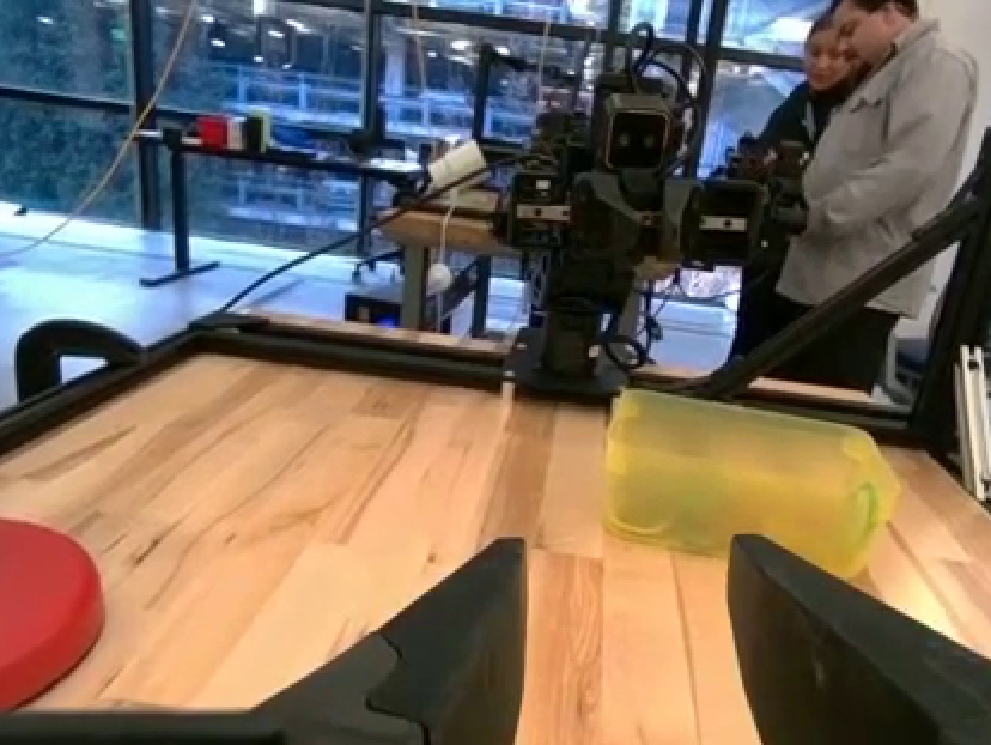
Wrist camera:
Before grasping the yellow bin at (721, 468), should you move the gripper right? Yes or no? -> yes
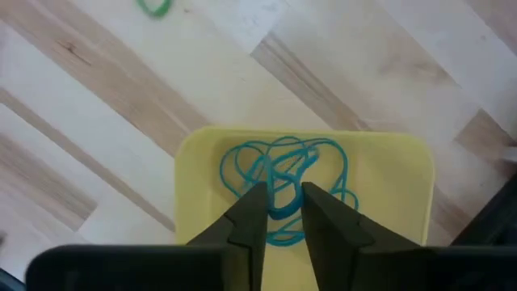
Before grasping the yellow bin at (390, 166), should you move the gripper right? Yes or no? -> yes
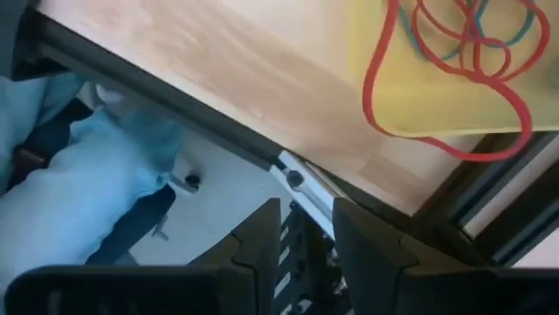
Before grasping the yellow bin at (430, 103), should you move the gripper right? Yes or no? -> yes
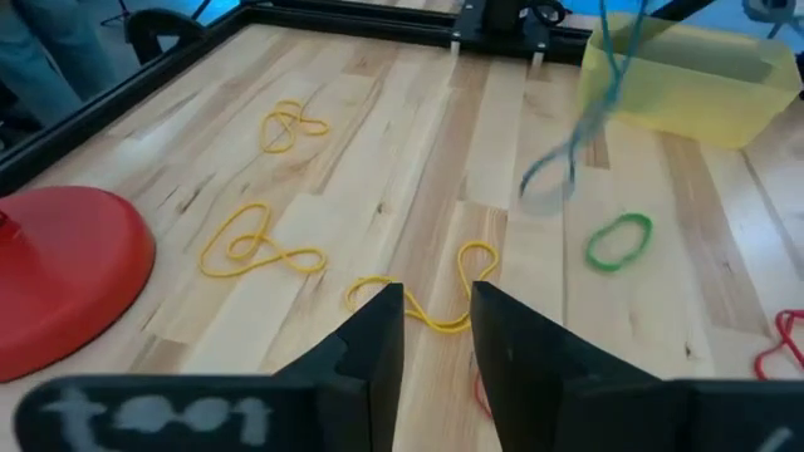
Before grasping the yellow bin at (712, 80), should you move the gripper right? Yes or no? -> yes
